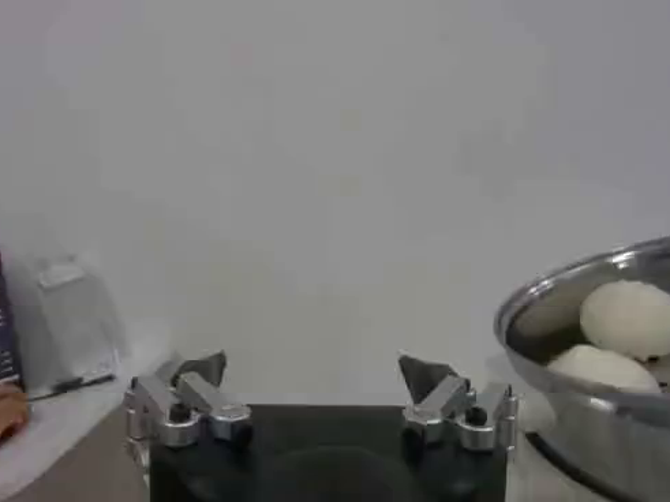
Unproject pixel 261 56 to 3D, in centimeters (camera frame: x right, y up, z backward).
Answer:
(-10.7, 28.0, -64.1)

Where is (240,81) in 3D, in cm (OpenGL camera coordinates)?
(-13.9, 25.0, -65.1)

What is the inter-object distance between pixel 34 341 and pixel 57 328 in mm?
115

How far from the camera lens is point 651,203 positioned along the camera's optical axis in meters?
0.623

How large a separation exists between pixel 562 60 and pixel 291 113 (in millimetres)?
359

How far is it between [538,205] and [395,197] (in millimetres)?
192

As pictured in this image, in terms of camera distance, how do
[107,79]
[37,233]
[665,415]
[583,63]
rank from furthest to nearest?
1. [37,233]
2. [107,79]
3. [583,63]
4. [665,415]

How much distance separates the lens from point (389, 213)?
2.190ft

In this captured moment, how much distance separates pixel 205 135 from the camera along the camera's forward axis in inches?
26.49

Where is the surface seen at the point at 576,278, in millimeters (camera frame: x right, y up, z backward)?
(226, -26, -445)

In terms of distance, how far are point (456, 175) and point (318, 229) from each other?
21.1 centimetres

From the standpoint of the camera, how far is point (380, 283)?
69.1 centimetres

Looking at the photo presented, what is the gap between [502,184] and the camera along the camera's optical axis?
0.641m

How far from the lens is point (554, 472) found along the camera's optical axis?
302 mm

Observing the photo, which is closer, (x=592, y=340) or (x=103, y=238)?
(x=592, y=340)

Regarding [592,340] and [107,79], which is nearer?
[592,340]

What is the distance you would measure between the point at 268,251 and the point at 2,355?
474 mm

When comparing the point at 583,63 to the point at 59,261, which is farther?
the point at 59,261

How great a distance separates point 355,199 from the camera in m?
0.669

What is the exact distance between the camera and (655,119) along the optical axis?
60.1 centimetres

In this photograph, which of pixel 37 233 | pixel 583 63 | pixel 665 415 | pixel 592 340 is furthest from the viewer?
pixel 37 233

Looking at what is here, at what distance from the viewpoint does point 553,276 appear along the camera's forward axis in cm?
44.2

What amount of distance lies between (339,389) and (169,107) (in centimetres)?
52.0
